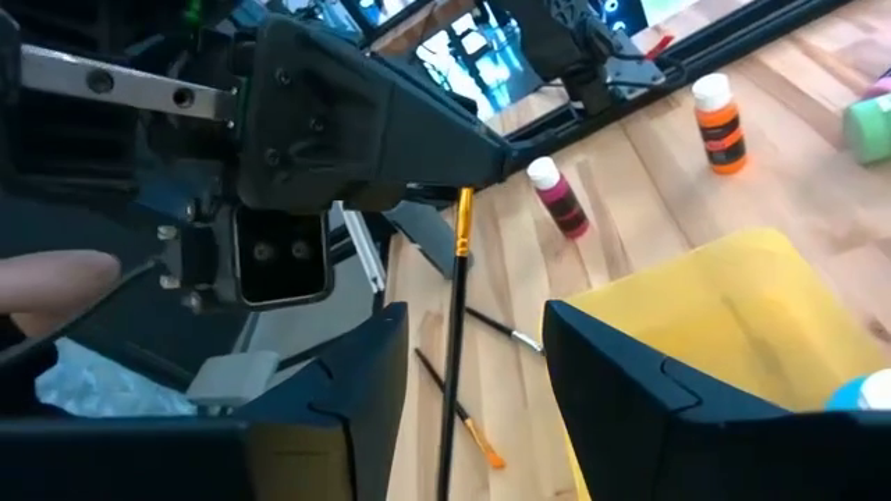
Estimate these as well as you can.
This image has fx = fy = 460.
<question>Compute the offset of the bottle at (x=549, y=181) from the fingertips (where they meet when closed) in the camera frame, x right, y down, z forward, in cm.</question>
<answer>(9.6, -8.4, 34.6)</answer>
